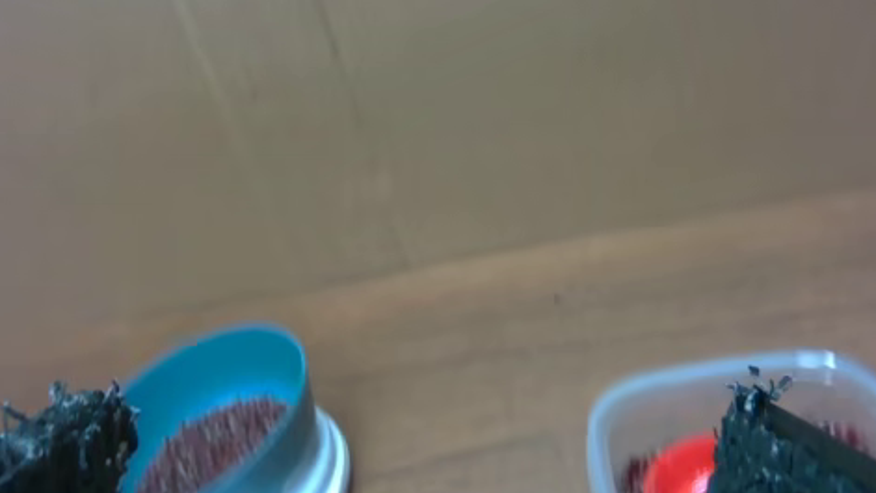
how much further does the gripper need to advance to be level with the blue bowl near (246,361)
Something like 316 mm.
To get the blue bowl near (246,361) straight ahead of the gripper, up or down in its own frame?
Move down.
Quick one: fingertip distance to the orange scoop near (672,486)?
About 308 mm.
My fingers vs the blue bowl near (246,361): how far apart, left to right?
Around 151 mm to the left.
